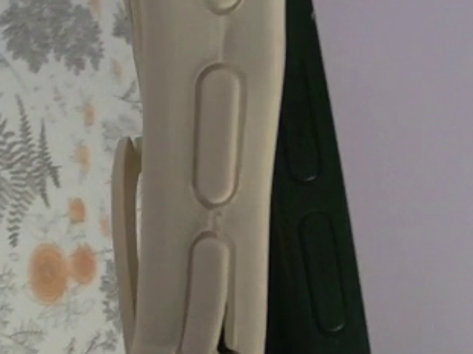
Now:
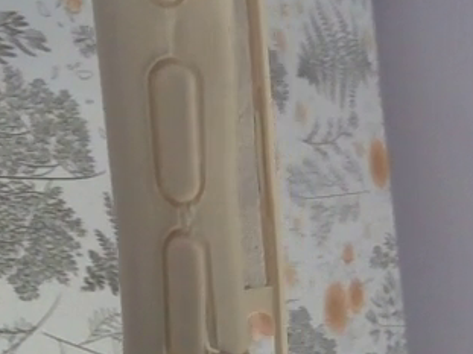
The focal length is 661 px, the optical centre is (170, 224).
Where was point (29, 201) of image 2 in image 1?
out of view
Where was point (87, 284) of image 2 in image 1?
out of view
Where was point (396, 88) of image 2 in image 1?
hidden
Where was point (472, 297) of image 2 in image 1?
hidden
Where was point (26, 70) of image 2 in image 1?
out of view
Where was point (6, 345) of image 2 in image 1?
out of view
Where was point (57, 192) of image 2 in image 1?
out of view
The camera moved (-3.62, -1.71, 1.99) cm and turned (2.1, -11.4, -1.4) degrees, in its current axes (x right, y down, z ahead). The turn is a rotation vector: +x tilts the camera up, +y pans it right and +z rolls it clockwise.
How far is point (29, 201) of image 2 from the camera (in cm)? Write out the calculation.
In image 1: out of view, so can't triangulate
Depth ≈ 31.2 cm
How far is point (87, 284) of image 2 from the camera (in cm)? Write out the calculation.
In image 1: out of view, so can't triangulate
Depth ≈ 33.6 cm
